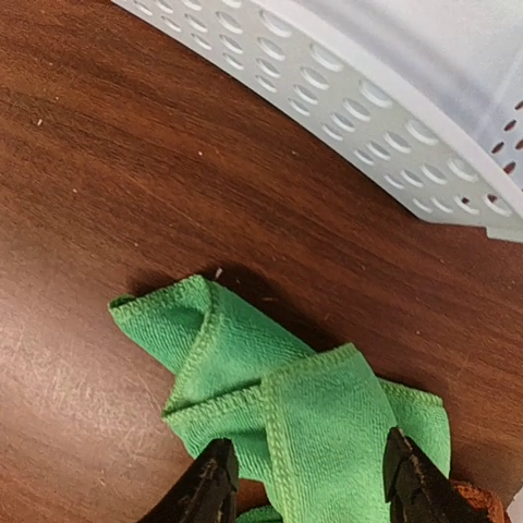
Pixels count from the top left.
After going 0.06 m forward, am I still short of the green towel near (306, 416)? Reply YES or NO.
NO
